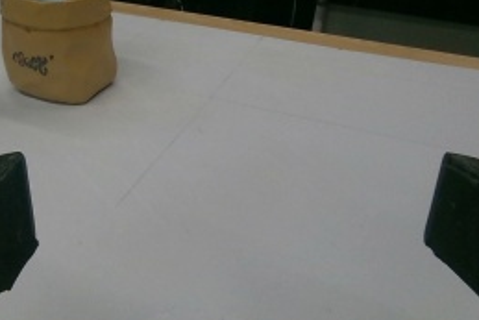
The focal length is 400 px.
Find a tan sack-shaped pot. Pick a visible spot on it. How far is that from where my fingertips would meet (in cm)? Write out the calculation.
Where the fingertips would meet: pixel (227, 178), depth ≈ 11.2 cm
Tan sack-shaped pot: pixel (58, 49), depth ≈ 27.4 cm
Forward = object depth − fingertip depth = 27.4 − 11.2 = 16.2 cm
Right of the fingertips ≈ -10.2 cm
Down from the fingertips ≈ -7.9 cm
Total distance = √(forward² + right² + down²) = √(16.2² + (-10.2)² + (-7.9)²) = 20.7 cm
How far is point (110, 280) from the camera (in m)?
0.177
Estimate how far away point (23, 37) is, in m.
0.276
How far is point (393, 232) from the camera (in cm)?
20.2
